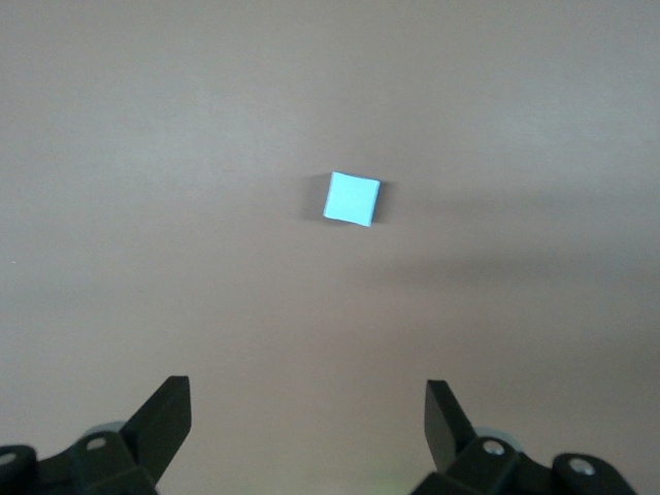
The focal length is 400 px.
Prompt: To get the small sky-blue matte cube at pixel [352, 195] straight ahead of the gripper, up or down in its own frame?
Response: up

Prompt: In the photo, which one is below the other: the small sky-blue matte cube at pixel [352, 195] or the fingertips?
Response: the fingertips

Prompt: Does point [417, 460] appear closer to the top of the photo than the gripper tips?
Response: no

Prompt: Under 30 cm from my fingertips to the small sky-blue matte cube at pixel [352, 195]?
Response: no

